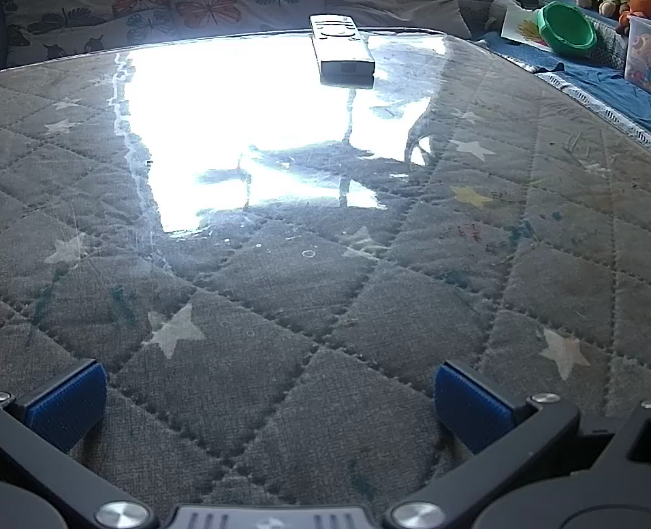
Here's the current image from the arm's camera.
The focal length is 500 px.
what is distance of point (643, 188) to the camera Approx. 28.3 cm
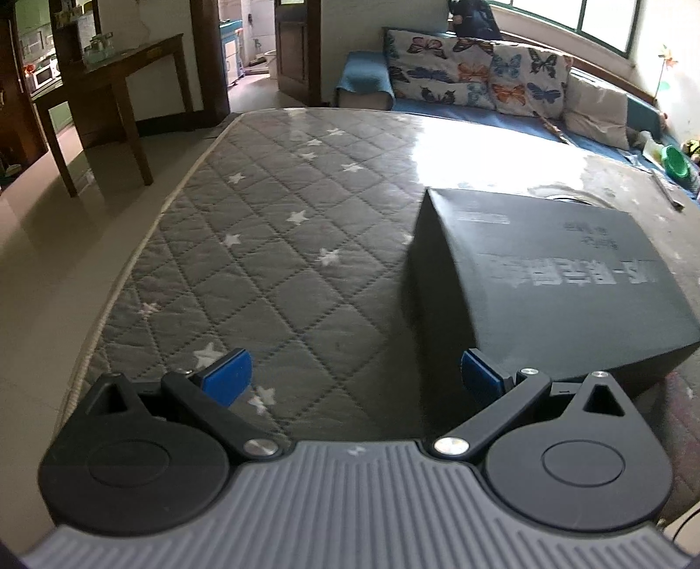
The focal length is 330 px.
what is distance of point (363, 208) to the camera Approx. 36.2 cm
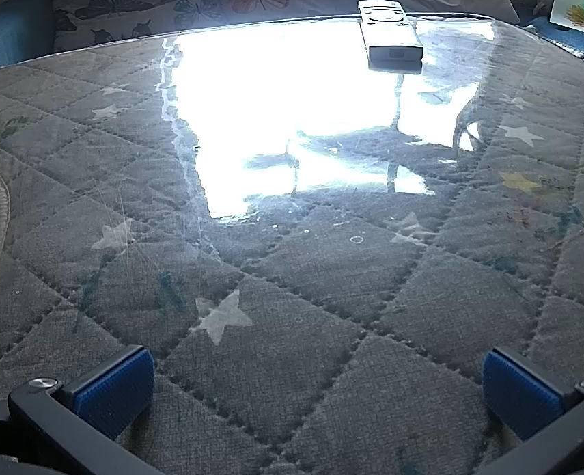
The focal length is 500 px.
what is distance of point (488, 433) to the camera Approx. 13.4 cm
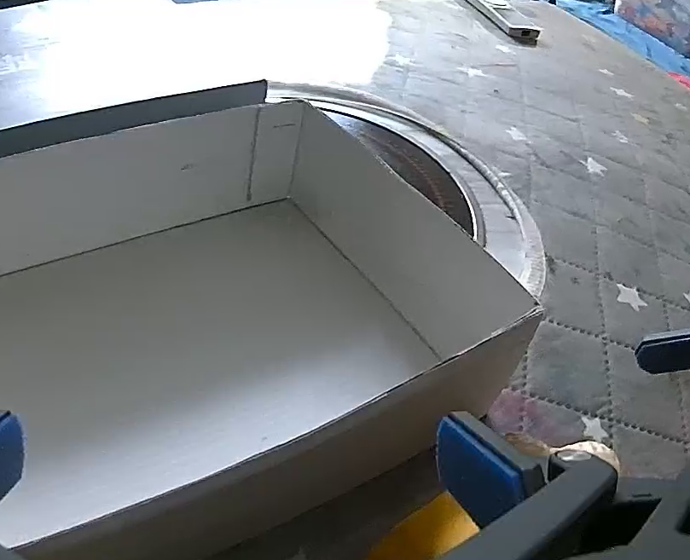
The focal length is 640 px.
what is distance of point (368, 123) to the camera Approx. 48.5 cm
